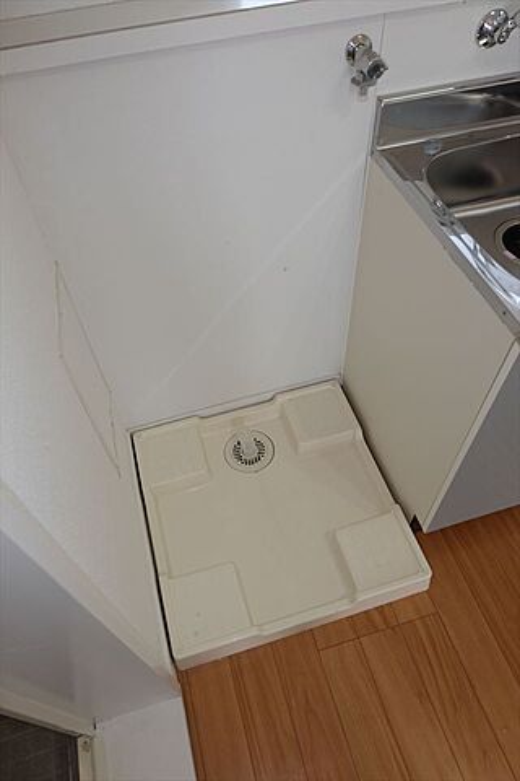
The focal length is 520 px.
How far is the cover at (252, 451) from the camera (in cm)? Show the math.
Edges: (223, 451), (275, 451)
Actual span ≈ 14.9 cm
Apparent span = 275 - 223 = 52 px
Distance = focal length · actual span / apparent span = 520 · 14.9 / 52 = 149.0 cm
